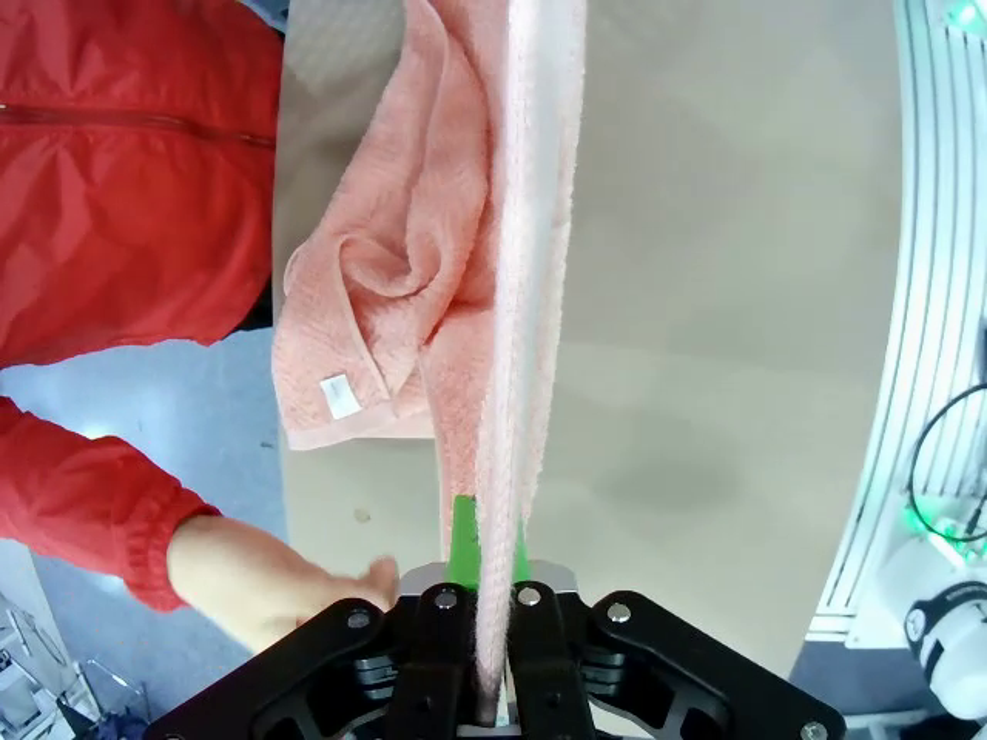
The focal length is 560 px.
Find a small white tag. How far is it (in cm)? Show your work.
Location: (335, 395)
Opposite edges: (332, 376), (348, 416)
Apparent size = √((348 − 332)² + (416 − 376)²) = 43 px
Real size ≈ 4.4 cm
Depth = focal length × real size ÷ apparent size = 560 × 4.4 ÷ 43 = 57.3 cm
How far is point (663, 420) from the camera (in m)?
0.482
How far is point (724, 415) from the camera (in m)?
0.468
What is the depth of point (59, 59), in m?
0.259
